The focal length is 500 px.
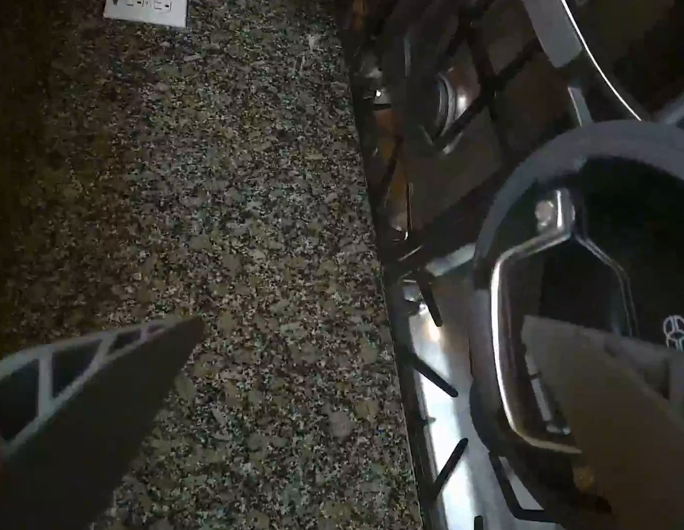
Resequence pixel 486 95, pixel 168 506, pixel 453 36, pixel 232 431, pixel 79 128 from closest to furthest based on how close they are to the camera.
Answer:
pixel 486 95, pixel 453 36, pixel 168 506, pixel 232 431, pixel 79 128

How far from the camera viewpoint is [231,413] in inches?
20.38

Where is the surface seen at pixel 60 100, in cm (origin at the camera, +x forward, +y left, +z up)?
(55.8, 34.3, 19.2)

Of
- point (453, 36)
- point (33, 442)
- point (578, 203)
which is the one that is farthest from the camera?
point (453, 36)

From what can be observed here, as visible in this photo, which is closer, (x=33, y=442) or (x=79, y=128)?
(x=33, y=442)

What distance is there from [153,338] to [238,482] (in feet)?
1.493

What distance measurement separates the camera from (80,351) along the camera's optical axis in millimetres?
85

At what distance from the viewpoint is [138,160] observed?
22.50 inches

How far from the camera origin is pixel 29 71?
21.89 inches

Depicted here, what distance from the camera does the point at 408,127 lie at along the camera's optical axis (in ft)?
1.673

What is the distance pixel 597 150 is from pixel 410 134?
35.9 centimetres

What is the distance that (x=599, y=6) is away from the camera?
276 mm

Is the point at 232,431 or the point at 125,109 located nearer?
the point at 232,431

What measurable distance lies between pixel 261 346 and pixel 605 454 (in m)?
0.490

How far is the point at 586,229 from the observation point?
0.550 ft

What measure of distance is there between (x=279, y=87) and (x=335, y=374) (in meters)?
0.401

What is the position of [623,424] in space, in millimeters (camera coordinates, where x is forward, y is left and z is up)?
(78, -45, -27)

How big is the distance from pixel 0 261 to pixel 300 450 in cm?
36.4

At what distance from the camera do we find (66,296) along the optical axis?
0.497 meters

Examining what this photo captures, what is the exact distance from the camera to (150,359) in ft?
0.310

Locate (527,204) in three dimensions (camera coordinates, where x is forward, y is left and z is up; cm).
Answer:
(19.3, -7.4, 2.3)

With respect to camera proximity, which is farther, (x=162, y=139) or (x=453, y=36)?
(x=162, y=139)

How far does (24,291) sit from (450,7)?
0.504m
